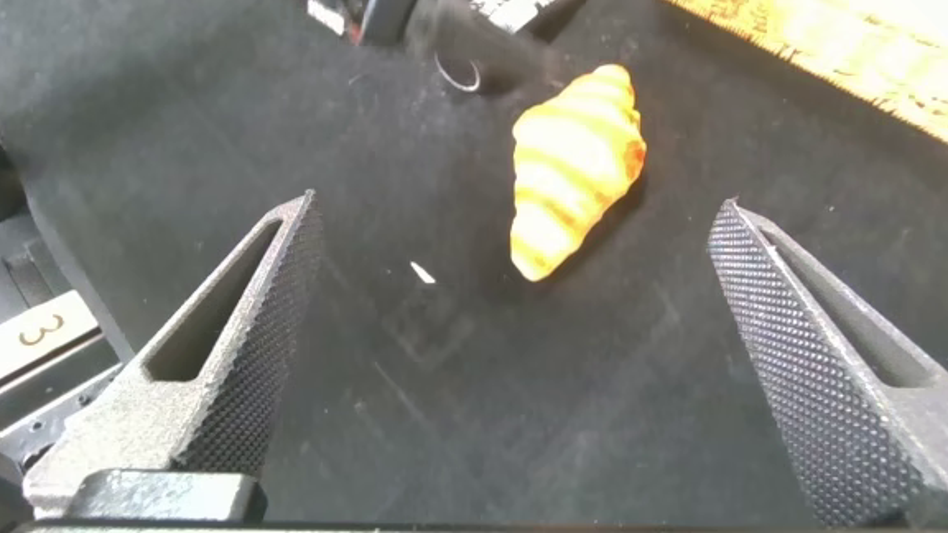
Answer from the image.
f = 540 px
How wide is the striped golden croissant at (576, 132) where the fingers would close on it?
Around 8.0 centimetres, I'd say.

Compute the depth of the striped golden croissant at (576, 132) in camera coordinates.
32.2 centimetres.

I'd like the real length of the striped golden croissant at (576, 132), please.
I make the striped golden croissant at (576, 132) about 12.3 centimetres.

